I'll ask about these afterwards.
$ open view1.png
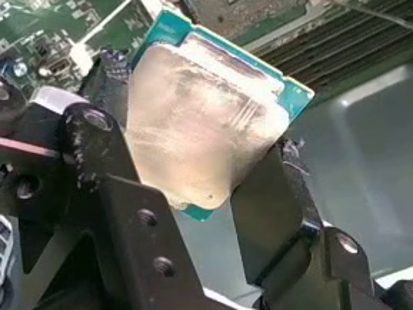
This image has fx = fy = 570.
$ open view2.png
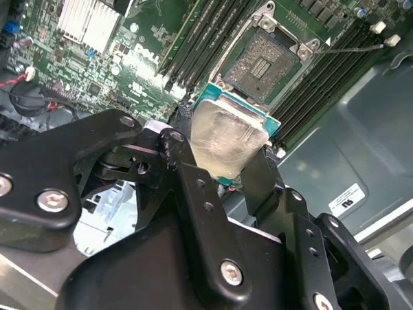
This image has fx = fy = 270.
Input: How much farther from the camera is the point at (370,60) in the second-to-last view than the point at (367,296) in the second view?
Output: 252 millimetres.
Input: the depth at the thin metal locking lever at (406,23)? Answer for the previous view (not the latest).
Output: Roughly 324 millimetres.
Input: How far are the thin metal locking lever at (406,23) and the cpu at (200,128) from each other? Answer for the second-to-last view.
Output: Roughly 220 millimetres.
